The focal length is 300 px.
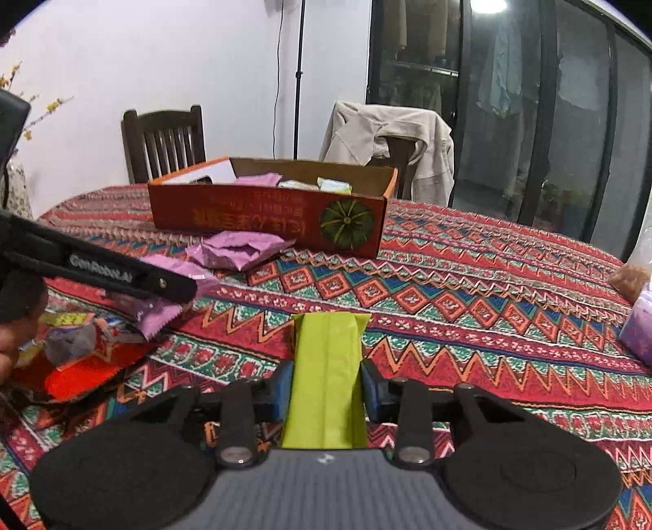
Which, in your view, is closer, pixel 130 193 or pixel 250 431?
pixel 250 431

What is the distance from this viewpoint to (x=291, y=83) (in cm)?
141.2

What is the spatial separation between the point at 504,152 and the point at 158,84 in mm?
1930

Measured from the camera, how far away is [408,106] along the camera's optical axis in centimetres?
160.4

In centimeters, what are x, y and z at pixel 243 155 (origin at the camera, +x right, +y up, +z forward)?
(-42.4, 70.4, 138.1)

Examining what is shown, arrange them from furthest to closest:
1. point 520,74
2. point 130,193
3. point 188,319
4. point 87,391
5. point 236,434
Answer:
1. point 520,74
2. point 130,193
3. point 188,319
4. point 87,391
5. point 236,434

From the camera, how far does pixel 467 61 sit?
50.96 inches

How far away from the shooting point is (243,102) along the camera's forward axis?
124.2cm

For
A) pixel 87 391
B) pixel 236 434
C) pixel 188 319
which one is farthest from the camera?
pixel 188 319

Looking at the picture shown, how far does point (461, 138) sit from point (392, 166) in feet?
2.829

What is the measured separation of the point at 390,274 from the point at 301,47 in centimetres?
171.8

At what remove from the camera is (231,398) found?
8.1 centimetres

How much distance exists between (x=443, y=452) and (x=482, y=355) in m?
0.099

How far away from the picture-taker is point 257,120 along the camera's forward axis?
4.567 feet

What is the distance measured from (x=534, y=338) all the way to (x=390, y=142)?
105.4 cm

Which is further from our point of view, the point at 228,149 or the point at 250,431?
the point at 228,149

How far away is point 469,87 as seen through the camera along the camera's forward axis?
1398 millimetres

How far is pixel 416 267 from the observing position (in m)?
0.318

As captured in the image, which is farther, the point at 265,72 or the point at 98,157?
the point at 265,72

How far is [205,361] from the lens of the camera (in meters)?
0.186

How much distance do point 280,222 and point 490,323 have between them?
24.3 cm

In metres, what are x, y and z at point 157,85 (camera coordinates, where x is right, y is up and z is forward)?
(-0.586, 0.722, 0.732)

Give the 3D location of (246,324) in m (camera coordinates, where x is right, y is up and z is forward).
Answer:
(-0.061, -0.023, 0.223)
